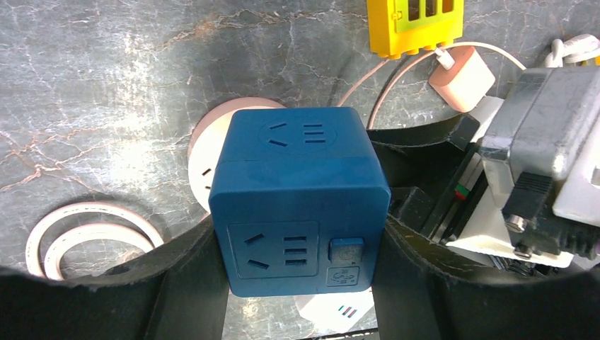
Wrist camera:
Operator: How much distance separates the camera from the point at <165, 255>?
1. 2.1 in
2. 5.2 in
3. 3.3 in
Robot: 3
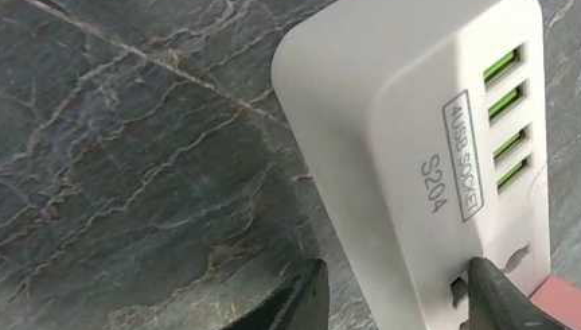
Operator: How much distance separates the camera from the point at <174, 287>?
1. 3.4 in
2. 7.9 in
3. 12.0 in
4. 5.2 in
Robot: 4
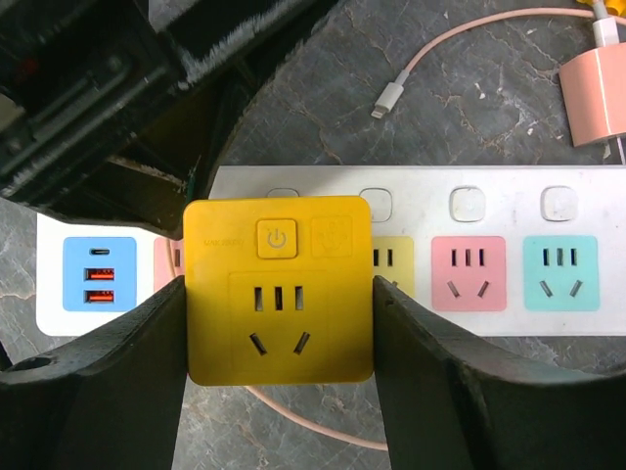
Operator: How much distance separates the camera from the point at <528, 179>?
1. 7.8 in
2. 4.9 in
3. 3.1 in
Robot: 1
